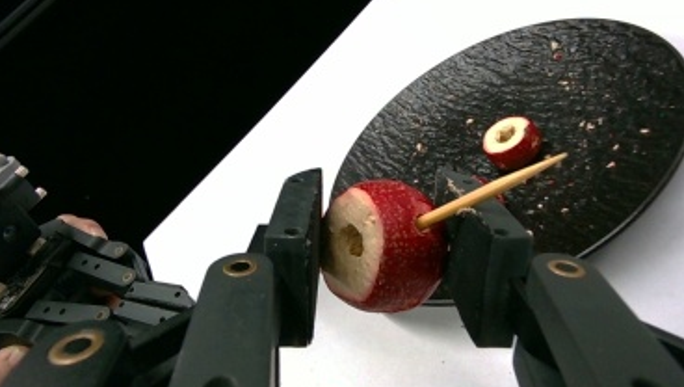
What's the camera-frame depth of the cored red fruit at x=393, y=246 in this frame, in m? 0.083m
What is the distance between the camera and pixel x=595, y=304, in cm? 5.8cm
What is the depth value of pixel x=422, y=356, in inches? 7.7in
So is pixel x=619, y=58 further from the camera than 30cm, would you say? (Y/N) N
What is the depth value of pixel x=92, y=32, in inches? 31.3in
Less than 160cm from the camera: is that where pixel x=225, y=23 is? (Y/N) Y
